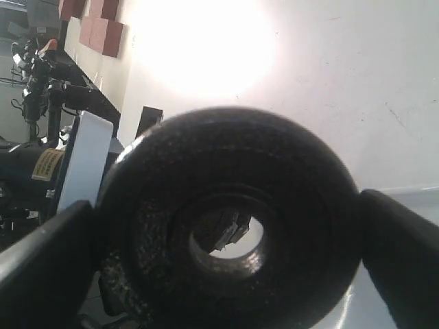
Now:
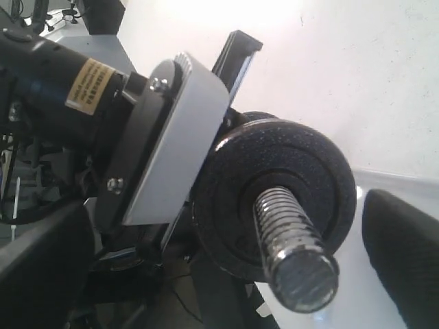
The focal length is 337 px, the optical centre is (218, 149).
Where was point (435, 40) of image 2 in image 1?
[318, 93]
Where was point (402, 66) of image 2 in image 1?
[303, 116]
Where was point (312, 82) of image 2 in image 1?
hidden
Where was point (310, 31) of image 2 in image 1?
[243, 103]
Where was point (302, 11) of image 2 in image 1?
[236, 90]
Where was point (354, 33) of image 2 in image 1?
[270, 100]
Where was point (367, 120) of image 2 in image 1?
hidden
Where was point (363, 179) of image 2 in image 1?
hidden
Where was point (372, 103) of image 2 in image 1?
hidden
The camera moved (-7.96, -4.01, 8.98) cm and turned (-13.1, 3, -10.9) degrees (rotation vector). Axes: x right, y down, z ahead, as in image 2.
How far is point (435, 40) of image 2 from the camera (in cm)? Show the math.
Same point in image 1: (318, 93)
Lens distortion: small
Without the rotation = (318, 93) rotated by (13.1, -3, 10.9) degrees = (321, 31)
Parallax in x = 321 - 435 = -114 px
Pixels from centre = 321 - 218 = 103 px
Depth = (focal length · move right - pixels from centre · move ahead) / parallax = (337 · (-7.96) - 103 · 8.98) / (-114) = (-2682.52 - 924.94) / (-114) = -3607.46 / (-114) = 31.6 cm
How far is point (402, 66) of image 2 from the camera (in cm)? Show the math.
Same point in image 1: (303, 116)
Lens distortion: small
Without the rotation = (303, 116) rotated by (13.1, -3, 10.9) degrees = (300, 52)
Parallax in x = 300 - 402 = -102 px
Pixels from centre = 300 - 218 = 82 px
Depth = (focal length · move right - pixels from centre · move ahead) / parallax = (337 · (-7.96) - 82 · 8.98) / (-102) = (-2682.52 - 736.36) / (-102) = -3418.88 / (-102) = 33.5 cm
